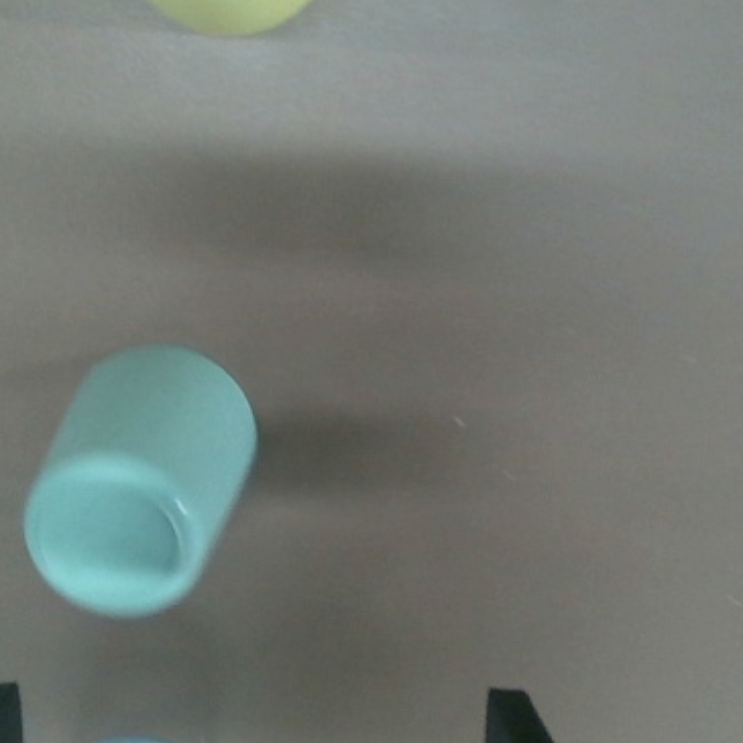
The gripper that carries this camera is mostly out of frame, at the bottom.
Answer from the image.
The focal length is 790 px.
The gap between the jaw tips and the light blue cup seen at (x=143, y=473) is about 9.3 cm.
